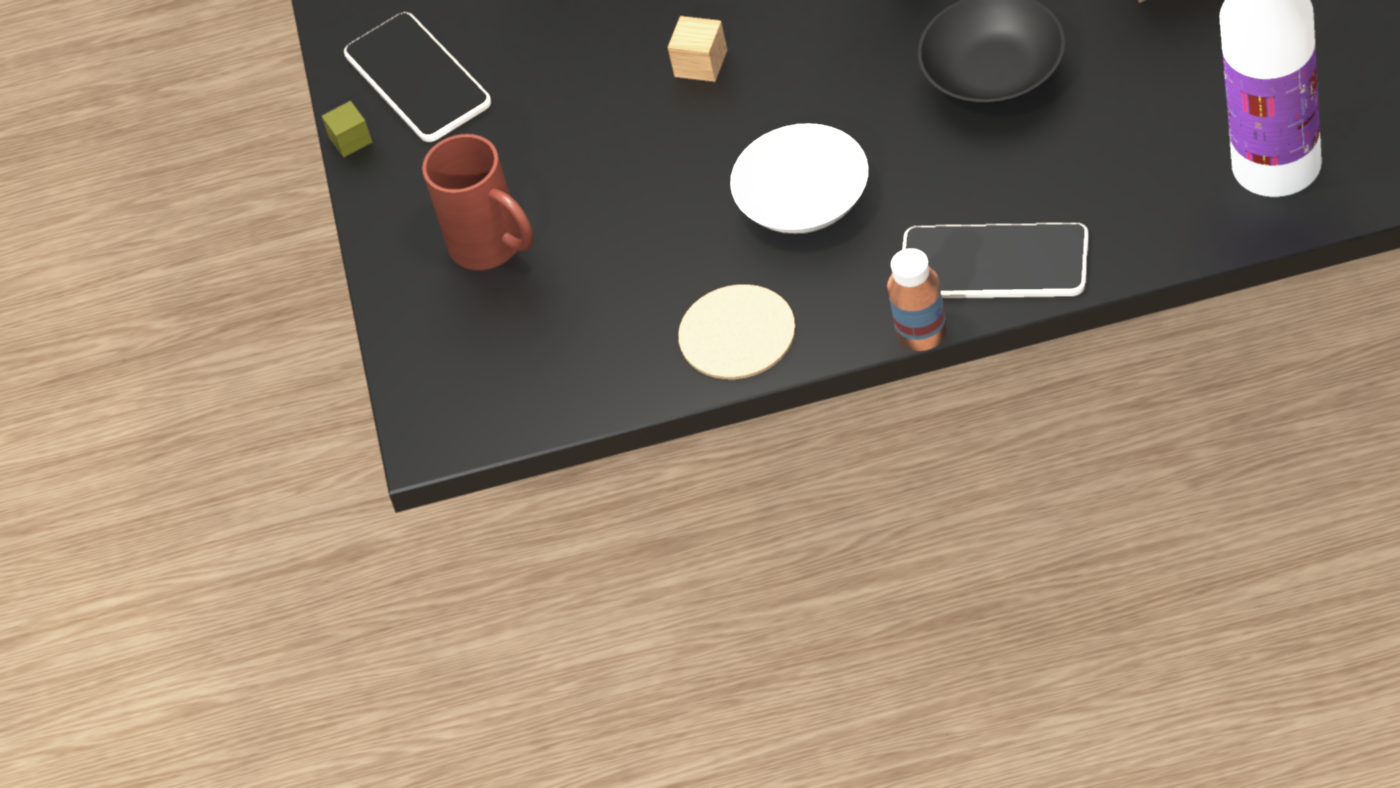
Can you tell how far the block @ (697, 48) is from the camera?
The camera is 11.7 feet from the block @ (697, 48).
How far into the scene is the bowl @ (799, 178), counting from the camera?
That's 11.4 feet.
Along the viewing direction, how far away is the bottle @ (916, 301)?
10.8 feet.
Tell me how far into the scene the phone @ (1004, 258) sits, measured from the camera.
Looks like 11.1 feet.
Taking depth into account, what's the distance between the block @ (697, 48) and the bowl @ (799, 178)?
0.5 feet or so.
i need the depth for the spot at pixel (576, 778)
13.0 feet or so.
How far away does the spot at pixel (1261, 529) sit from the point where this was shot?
The depth is 13.1 feet.
